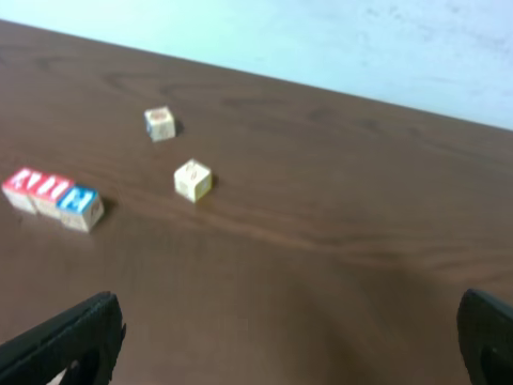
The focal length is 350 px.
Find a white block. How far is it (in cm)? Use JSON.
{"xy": [193, 174], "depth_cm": 39.0}
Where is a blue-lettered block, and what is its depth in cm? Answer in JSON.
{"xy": [79, 204], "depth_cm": 33.9}
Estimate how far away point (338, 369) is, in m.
0.302
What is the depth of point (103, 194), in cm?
39.0
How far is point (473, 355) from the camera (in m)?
0.087
